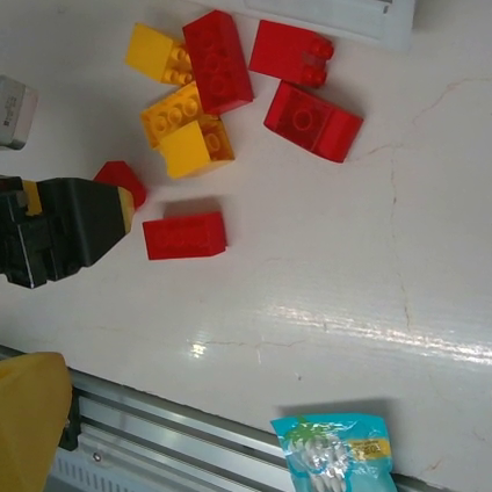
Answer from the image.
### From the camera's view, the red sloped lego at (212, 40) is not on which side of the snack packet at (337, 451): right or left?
right

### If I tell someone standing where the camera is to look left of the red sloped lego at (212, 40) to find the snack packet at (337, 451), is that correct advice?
no

